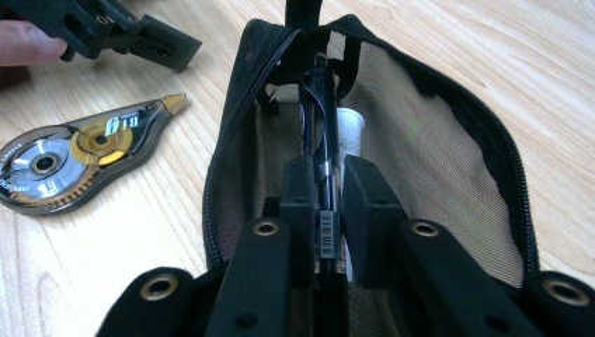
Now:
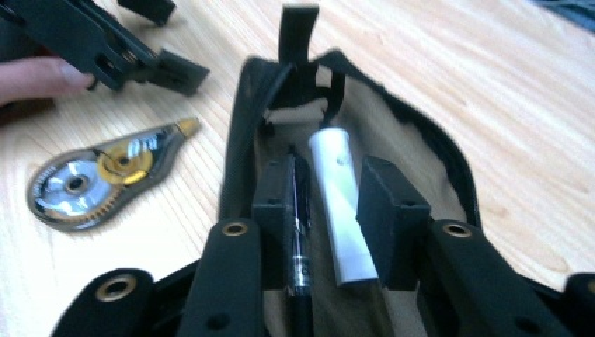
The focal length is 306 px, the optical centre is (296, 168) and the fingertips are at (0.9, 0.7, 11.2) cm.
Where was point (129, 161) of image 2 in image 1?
[106, 139]
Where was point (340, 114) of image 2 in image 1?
[352, 93]
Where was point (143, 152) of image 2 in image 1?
[123, 130]
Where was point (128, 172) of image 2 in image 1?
[105, 151]
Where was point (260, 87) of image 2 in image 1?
[263, 52]
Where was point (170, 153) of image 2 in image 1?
[153, 132]
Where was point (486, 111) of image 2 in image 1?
[507, 95]
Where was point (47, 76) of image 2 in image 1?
[13, 42]
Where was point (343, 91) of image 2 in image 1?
[357, 64]
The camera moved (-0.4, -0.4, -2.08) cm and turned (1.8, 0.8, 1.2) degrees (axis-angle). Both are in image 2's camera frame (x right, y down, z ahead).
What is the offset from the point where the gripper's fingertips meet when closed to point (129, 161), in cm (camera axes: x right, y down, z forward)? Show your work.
In image 1: (106, 139)
Lens distortion: small
Corrected for the turn = (106, 139) rotated by (-1.8, -0.8, -1.2) degrees = (100, 153)
Parallax in x = 100 - 129 = -29 px
Pixels from centre = 100 - 296 = -196 px
Depth = (focal length * move right - pixels from centre * move ahead) / parallax = (306 * (-0.4) - (-196) * (-2.08)) / (-29) = (-122.4 - 407.68) / (-29) = -530.08 / (-29) = 18.3 cm
Right of the camera = (x - centre x) * depth / focal length = (129 - 296) * 18.3 / 306 = -10.0 cm
Down from the camera = (y - centre y) * depth / focal length = (161 - 168) * 18.3 / 306 = -0.4 cm
From the fingertips = (right, down, depth) - fingertips = (-10.0, -0.4, 18.3) - (0.9, 0.7, 11.2) = (-10.9, -1.1, 7.1) cm
Between the fingers? no
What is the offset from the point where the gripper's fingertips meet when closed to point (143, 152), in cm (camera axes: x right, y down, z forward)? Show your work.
In image 1: (123, 130)
Lens distortion: small
Corrected for the turn = (123, 130) rotated by (-1.8, -0.8, -1.2) degrees = (117, 143)
Parallax in x = 117 - 143 = -26 px
Pixels from centre = 117 - 296 = -179 px
Depth = (focal length * move right - pixels from centre * move ahead) / parallax = (306 * (-0.4) - (-179) * (-2.08)) / (-26) = (-122.4 - 372.32) / (-26) = -494.72 / (-26) = 19.0 cm
Right of the camera = (x - centre x) * depth / focal length = (143 - 296) * 19.0 / 306 = -9.5 cm
Down from the camera = (y - centre y) * depth / focal length = (152 - 168) * 19.0 / 306 = -1.0 cm
From the fingertips = (right, down, depth) - fingertips = (-9.5, -1.0, 19.0) - (0.9, 0.7, 11.2) = (-10.4, -1.7, 7.8) cm
Between the fingers? no
